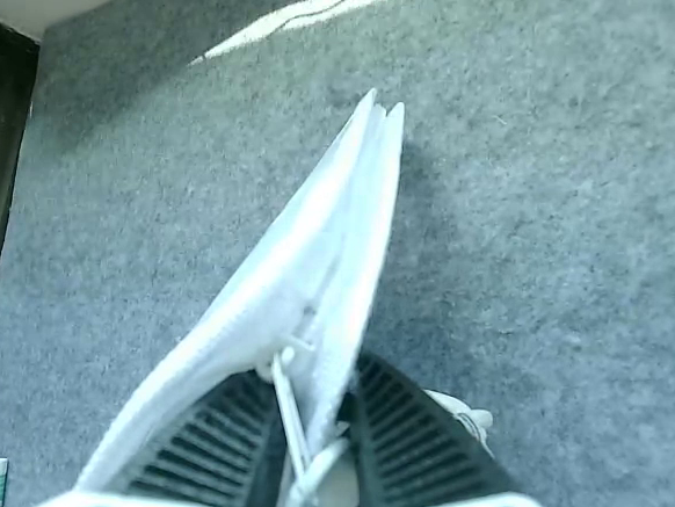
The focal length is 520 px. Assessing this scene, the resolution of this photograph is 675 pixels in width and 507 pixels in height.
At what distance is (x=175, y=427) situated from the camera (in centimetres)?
9.7

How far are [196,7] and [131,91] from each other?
0.308 feet

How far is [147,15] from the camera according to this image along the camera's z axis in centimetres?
47.4

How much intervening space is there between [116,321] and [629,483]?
360 mm

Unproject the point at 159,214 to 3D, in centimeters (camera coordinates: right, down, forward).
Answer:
(-13.7, -3.0, 40.9)

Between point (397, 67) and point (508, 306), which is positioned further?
point (397, 67)

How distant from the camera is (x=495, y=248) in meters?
0.242

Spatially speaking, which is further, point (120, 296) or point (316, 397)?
point (120, 296)

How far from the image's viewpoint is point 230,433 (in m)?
0.098

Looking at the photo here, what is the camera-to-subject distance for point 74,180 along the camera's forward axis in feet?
1.621

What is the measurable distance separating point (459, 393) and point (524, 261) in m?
0.067

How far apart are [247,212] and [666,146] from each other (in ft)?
0.790

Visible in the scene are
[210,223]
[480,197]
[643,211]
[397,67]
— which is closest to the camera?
[643,211]

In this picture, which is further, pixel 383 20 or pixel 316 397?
pixel 383 20

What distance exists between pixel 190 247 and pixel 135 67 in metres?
0.199

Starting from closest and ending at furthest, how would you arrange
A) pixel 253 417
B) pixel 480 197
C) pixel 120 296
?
pixel 253 417 → pixel 480 197 → pixel 120 296

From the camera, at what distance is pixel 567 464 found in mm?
207

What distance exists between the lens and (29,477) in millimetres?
448

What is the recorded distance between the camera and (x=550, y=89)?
242 millimetres

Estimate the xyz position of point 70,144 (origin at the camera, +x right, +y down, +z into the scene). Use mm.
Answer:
(-257, -105, 514)

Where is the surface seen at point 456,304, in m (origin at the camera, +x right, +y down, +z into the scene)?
(0.057, 0.024, 0.248)

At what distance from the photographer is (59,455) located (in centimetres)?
42.7

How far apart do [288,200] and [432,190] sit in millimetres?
101
